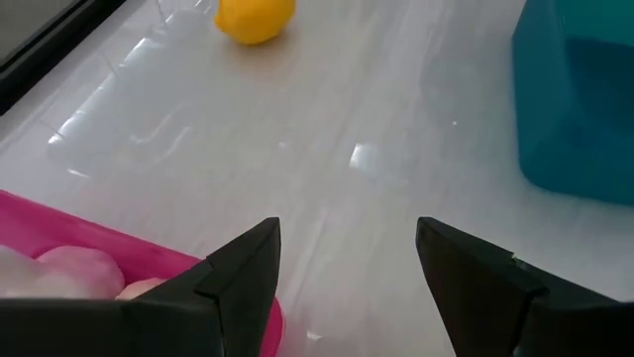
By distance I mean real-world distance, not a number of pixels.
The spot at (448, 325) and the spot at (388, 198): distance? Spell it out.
Thirteen centimetres.

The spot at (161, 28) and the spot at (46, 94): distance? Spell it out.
Eleven centimetres.

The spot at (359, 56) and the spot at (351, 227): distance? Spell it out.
Sixteen centimetres.

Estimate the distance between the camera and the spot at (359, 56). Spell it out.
Twenty-eight centimetres.

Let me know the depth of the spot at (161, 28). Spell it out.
Thirty centimetres.

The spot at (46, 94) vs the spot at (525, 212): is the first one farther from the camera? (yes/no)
Yes.

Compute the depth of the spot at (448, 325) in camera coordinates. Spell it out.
Nine centimetres.

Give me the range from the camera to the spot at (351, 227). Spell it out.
Twenty centimetres.

